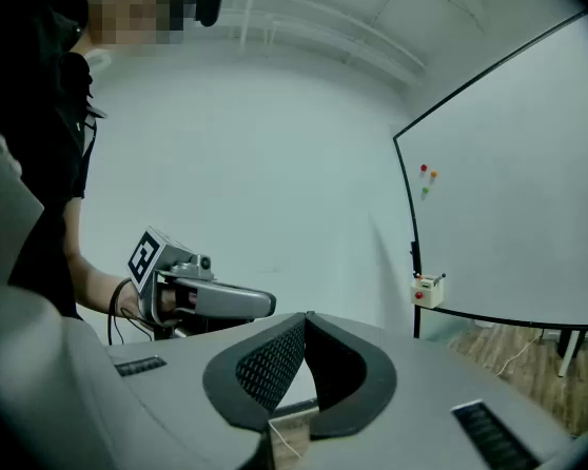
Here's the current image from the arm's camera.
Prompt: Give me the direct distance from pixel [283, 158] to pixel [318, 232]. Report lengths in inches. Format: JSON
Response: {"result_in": 21.6}

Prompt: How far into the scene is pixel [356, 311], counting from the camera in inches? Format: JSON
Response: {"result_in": 39.7}

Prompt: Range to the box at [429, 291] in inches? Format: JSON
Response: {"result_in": 19.2}

